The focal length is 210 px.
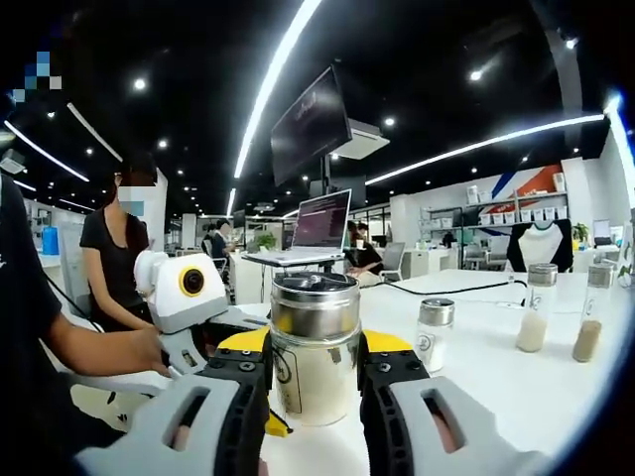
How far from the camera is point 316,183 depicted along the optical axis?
2172 mm

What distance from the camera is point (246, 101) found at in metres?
2.467

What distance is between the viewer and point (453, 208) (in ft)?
14.576

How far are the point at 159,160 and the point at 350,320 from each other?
5.416m

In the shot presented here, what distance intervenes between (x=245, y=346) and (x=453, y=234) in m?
5.648

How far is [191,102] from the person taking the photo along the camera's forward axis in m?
2.233

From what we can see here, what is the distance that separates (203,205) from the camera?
565.5 cm

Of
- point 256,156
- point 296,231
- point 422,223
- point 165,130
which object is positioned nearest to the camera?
point 296,231

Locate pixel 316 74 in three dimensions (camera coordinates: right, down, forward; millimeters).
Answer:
(7, -2079, 2082)

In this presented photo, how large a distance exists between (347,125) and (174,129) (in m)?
3.741

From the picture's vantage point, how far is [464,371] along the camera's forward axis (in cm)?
16.6

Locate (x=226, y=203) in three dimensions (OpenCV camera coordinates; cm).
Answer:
(-265.7, -101.4, 583.2)

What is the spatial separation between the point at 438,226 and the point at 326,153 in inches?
204.70

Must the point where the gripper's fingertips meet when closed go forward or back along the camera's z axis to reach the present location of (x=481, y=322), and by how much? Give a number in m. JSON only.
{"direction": "forward", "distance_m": 0.155}

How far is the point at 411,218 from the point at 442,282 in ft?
16.811

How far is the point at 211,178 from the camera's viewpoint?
196.99 inches

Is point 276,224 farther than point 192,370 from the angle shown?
Yes

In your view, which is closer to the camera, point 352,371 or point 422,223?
point 352,371

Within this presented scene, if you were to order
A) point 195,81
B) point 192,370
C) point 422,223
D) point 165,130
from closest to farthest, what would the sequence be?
point 192,370 < point 195,81 < point 165,130 < point 422,223

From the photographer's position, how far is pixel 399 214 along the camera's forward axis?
211.83 inches

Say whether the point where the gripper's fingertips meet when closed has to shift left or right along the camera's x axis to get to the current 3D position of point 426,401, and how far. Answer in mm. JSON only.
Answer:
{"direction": "right", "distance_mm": 25}

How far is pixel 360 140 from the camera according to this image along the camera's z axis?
2.938 metres

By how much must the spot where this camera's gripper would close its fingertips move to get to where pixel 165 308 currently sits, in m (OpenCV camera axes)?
(-0.133, 0.002, 0.003)

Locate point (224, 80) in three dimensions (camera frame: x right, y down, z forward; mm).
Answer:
(-1175, -2034, 1957)

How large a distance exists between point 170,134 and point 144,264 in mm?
4204

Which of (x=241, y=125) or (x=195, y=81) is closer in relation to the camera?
(x=195, y=81)

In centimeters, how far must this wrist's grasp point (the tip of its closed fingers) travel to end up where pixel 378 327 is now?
27.7
